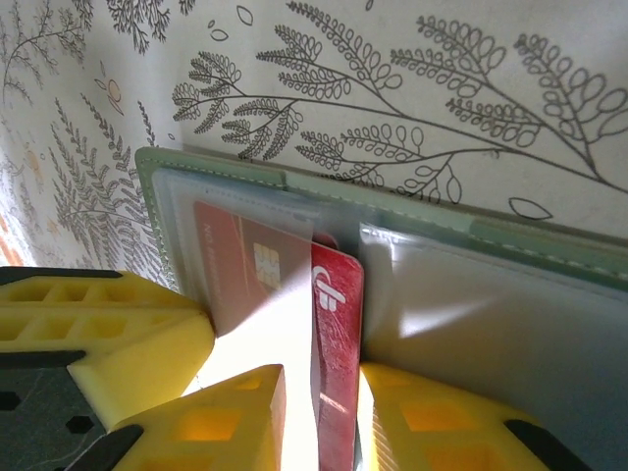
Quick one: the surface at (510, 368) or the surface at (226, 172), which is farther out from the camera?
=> the surface at (226, 172)
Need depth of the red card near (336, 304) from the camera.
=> 3.4 in
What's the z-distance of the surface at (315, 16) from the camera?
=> 2.9 in
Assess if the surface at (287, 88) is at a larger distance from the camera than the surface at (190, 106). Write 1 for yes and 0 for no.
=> 0
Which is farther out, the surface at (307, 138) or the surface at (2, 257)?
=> the surface at (2, 257)
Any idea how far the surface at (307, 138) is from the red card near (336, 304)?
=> 1.5 in
